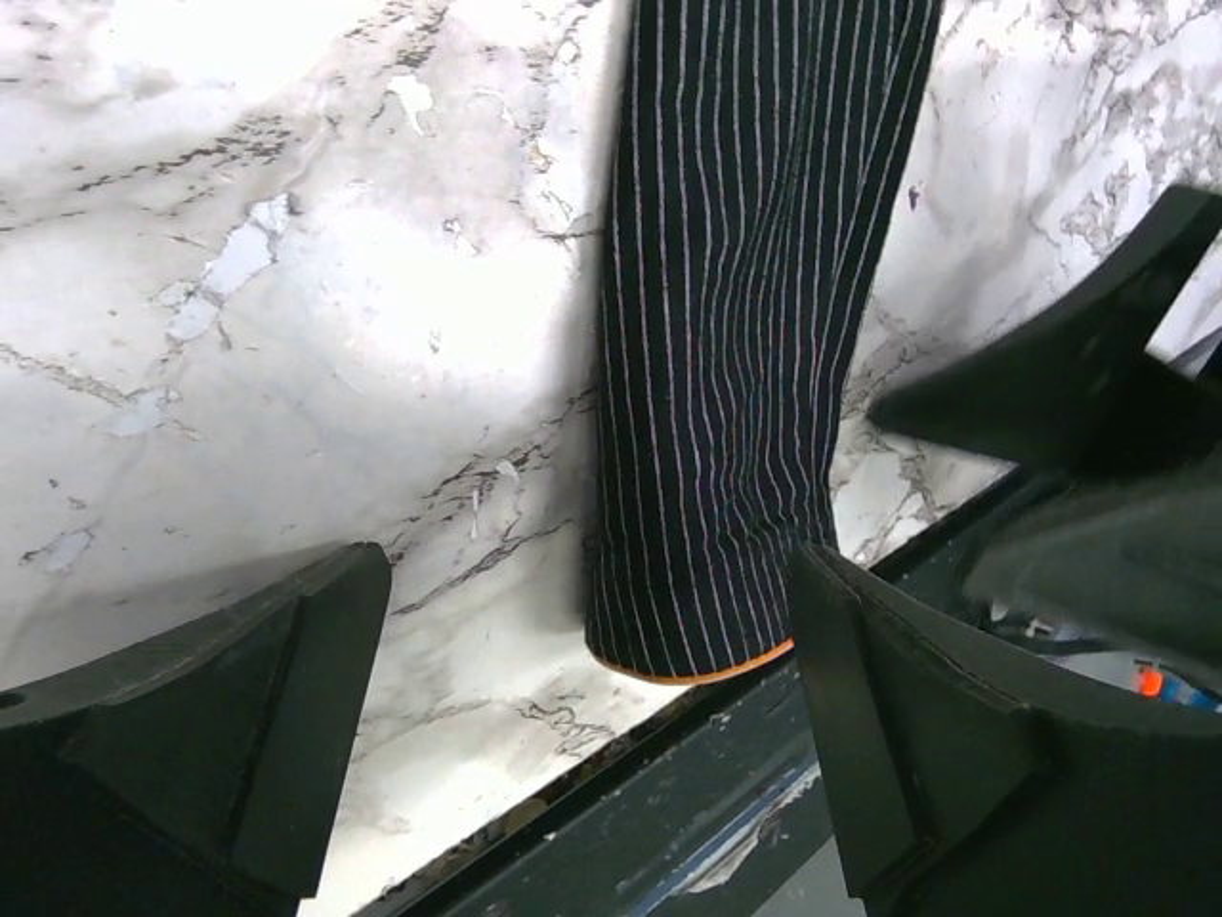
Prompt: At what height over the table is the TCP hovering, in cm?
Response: The drop is 3.2 cm.

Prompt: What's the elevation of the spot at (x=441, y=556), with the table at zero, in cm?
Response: It's 0.0 cm up.

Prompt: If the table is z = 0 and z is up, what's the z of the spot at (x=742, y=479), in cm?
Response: Its height is 1.9 cm.

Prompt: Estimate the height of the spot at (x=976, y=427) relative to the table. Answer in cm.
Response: It's 2.8 cm up.

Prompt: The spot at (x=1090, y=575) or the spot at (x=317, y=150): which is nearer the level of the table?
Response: It's the spot at (x=317, y=150).

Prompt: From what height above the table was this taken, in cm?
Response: The camera is at 13.6 cm.

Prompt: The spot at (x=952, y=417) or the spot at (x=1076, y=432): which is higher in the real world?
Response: It's the spot at (x=1076, y=432).

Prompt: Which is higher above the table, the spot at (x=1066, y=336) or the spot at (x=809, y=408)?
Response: The spot at (x=1066, y=336) is higher.

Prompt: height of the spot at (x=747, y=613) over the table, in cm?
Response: Its height is 3.5 cm.

